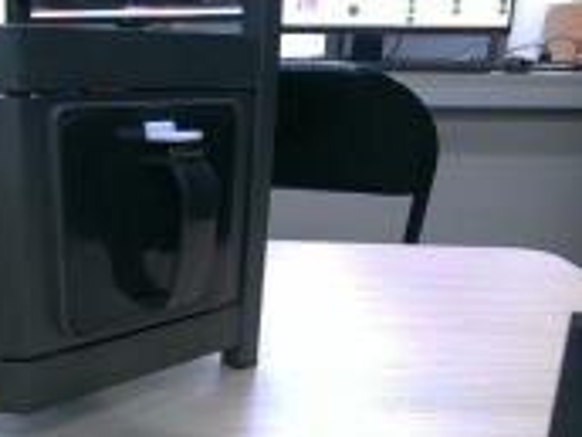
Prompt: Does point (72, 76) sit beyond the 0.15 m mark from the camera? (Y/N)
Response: Y

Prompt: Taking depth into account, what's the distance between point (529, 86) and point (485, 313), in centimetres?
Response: The distance is about 131.1 cm.

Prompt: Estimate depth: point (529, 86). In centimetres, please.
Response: The camera is 166.3 cm from point (529, 86).

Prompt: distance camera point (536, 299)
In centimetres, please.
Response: Roughly 47.4 cm.

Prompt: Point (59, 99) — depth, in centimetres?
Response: About 22.8 cm from the camera.

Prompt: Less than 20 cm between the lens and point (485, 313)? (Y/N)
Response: N

